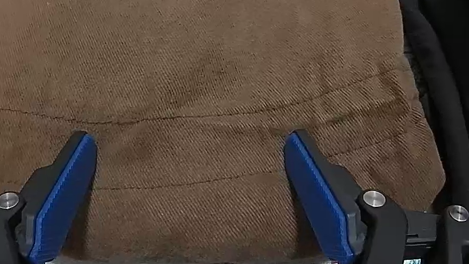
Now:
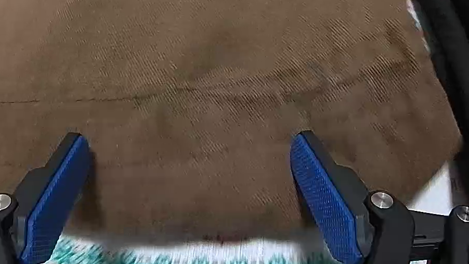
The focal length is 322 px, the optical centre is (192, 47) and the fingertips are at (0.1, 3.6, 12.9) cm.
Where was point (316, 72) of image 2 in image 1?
[304, 107]
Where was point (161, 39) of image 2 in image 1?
[145, 58]
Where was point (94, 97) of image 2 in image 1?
[74, 117]
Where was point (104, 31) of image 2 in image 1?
[86, 44]
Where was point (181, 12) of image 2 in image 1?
[167, 31]
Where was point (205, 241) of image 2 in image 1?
out of view
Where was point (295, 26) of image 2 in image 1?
[285, 57]
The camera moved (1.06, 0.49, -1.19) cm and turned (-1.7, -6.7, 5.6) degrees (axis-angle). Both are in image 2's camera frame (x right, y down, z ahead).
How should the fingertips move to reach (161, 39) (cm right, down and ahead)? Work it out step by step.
In image 1: (145, 58)
Lens distortion: small
Corrected for the turn = (145, 58) rotated by (1.7, 6.7, -5.6) degrees = (184, 51)
Shift in x = 184 - 161 = 23 px
Pixels from centre = 184 - 192 = -8 px
Depth = (focal length · move right - pixels from centre · move ahead) / shift = (322 · 1.06 - (-8) · (-1.19)) / 23 = (341.32 - 9.52) / 23 = 331.8 / 23 = 14.4 cm
Right of the camera = (x - centre x) · depth / focal length = (161 - 192) · 14.4 / 322 = -1.4 cm
Down from the camera = (y - centre y) · depth / focal length = (39 - 47) · 14.4 / 322 = -0.4 cm
Offset = (right, down, depth) - fingertips = (-1.4, -0.4, 14.4) - (0.1, 3.6, 12.9) = (-1.5, -4.0, 1.5) cm
Between the fingers? no
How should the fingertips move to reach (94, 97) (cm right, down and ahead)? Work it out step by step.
In image 1: (74, 117)
Lens distortion: too large to triangulate
Estimated depth ≈ 13.5 cm
Right of the camera ≈ -4.3 cm
Down from the camera ≈ 2.1 cm
Offset = (right, down, depth) - fingertips = (-4.3, 2.1, 13.5) - (0.1, 3.6, 12.9) = (-4.4, -1.5, 0.6) cm
Between the fingers? maybe
